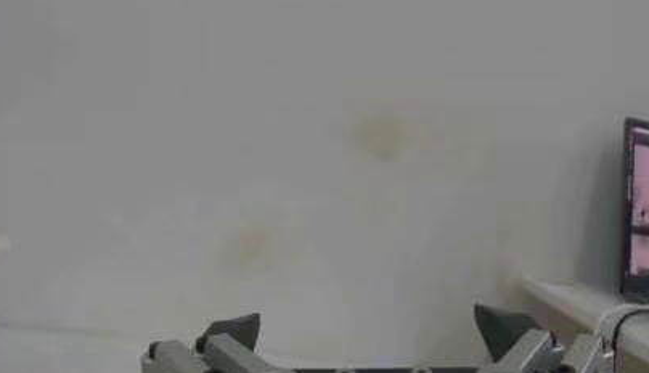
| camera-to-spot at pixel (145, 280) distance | 0.703 m. |
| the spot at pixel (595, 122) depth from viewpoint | 0.770 m. |
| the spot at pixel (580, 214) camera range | 0.777 m. |
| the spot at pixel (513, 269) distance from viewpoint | 0.768 m. |
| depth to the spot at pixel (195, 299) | 0.713 m. |
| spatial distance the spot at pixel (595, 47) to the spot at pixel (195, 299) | 0.673 m. |
